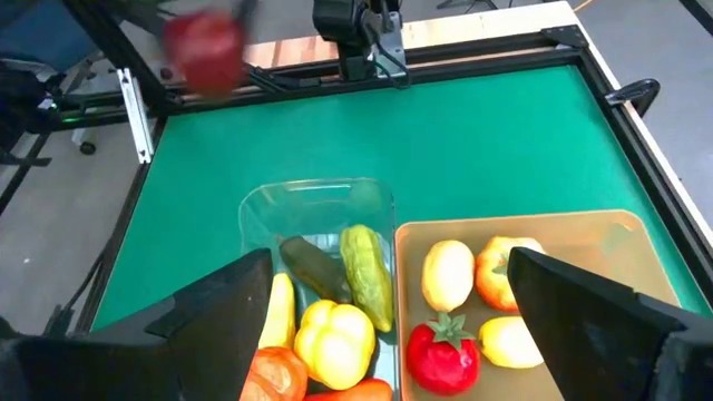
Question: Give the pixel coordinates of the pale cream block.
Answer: I'd need a view that shows the pale cream block, and this one doesn't.

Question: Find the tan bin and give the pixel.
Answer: (624, 238)

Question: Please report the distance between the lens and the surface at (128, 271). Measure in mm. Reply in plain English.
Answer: It's 494 millimeters away.

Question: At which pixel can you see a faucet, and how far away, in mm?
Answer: No faucet in view, so I can't say.

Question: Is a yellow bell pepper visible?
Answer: yes

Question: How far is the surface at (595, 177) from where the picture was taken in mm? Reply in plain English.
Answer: Around 475 millimeters.

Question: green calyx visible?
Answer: yes

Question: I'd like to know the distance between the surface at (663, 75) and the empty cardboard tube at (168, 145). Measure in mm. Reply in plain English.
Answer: The camera can't see the empty cardboard tube from here.

